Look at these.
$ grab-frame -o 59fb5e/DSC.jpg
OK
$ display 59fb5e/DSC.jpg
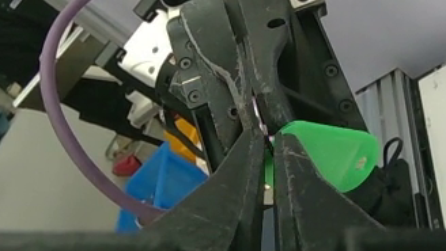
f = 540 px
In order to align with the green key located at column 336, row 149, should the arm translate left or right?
right

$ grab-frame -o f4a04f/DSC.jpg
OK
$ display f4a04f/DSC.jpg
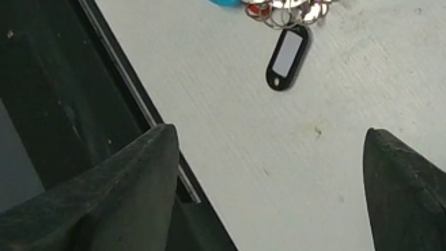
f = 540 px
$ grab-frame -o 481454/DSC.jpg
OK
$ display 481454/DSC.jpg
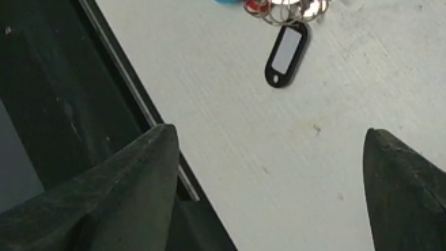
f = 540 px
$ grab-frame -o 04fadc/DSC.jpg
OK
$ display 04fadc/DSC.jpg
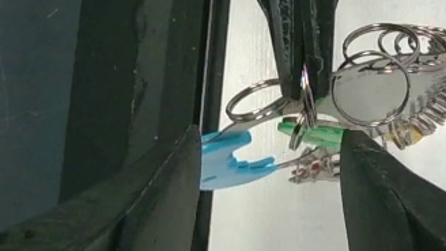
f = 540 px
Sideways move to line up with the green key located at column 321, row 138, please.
right: 0.6 inches

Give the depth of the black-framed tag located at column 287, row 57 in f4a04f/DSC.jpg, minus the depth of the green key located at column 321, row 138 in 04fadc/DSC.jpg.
7.7 inches

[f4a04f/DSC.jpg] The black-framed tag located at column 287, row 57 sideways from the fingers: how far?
right: 0.3 inches

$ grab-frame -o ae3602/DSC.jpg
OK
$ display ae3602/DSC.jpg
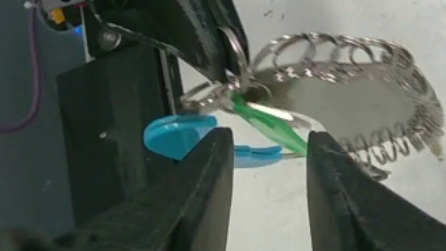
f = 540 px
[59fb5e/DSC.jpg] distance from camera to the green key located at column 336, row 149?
~8.1 inches

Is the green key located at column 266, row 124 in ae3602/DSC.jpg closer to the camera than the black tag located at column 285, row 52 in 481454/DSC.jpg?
yes

